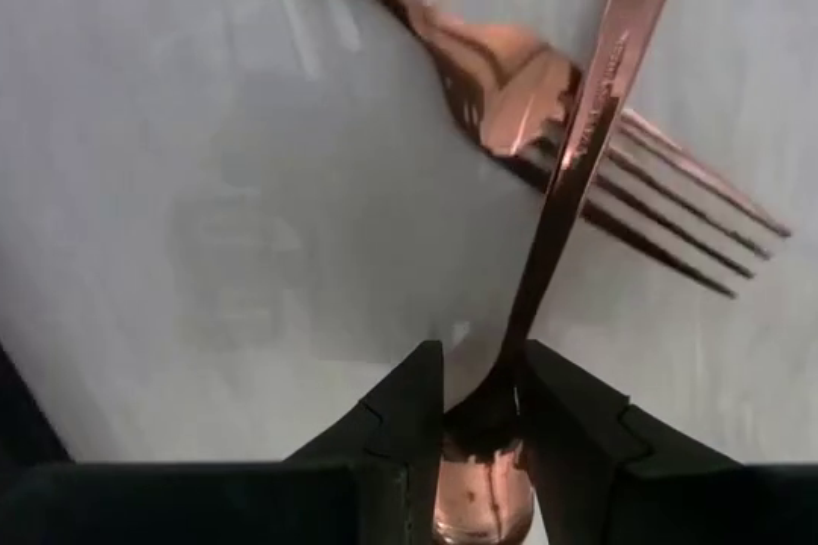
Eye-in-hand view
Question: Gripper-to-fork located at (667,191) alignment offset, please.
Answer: right by 35 mm / up by 38 mm

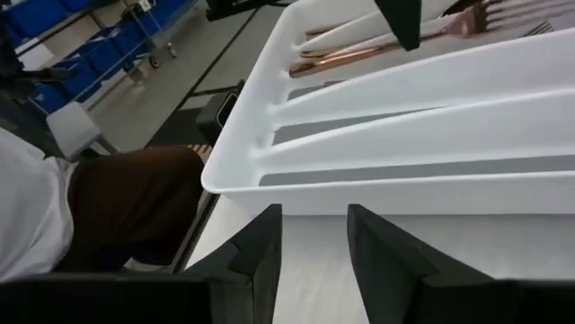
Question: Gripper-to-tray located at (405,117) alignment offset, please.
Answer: right by 67 mm / up by 17 mm

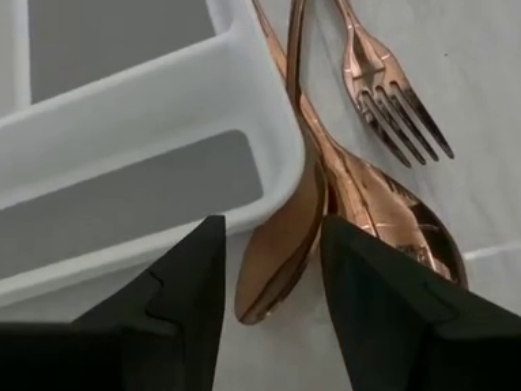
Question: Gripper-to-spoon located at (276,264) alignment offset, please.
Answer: right by 2 mm / down by 20 mm

